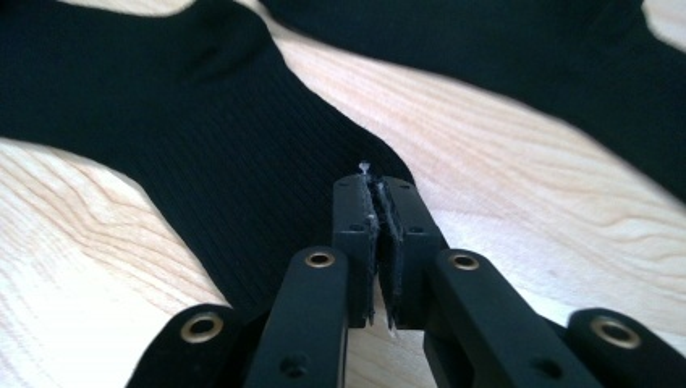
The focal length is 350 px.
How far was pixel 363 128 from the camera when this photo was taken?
13.6cm

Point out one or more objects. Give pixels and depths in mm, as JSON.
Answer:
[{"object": "ribbed fabric", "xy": [162, 97], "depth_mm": 141}]

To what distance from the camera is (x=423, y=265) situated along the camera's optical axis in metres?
0.075

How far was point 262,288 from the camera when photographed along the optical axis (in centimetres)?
9.3

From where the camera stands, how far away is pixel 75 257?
0.382 ft

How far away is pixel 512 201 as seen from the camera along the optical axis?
12.7 cm

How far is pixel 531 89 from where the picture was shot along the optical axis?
151mm

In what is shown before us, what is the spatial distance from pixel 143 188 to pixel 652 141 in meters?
0.190

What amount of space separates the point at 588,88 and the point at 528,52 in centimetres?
3.0

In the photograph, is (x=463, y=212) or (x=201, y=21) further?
(x=201, y=21)

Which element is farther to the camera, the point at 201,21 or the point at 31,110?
the point at 201,21

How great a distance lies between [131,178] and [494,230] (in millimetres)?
126

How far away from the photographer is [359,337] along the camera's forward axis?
0.105 meters

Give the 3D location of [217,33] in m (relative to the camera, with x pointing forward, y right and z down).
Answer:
(0.163, -0.058, -0.075)

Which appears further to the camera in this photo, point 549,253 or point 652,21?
point 652,21

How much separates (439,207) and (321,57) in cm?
8.9

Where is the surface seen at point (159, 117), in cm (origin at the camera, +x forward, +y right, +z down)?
(13.4, -7.0, -2.9)

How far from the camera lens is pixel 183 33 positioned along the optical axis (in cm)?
16.3
